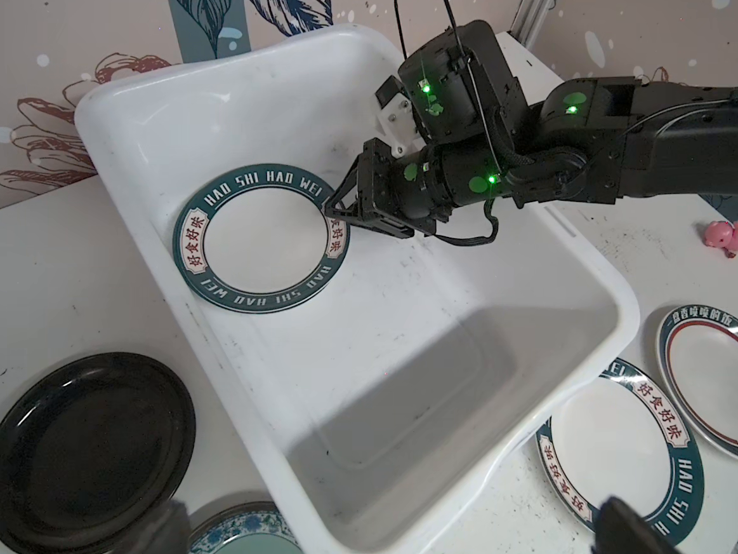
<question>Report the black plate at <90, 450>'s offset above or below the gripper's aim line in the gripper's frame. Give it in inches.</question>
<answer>7.7 inches down</answer>
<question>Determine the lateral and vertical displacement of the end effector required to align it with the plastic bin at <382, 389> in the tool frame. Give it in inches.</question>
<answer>0.1 inches left, 7.9 inches down</answer>
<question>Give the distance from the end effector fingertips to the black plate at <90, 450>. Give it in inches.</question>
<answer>14.6 inches</answer>
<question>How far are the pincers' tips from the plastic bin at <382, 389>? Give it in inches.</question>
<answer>13.4 inches</answer>
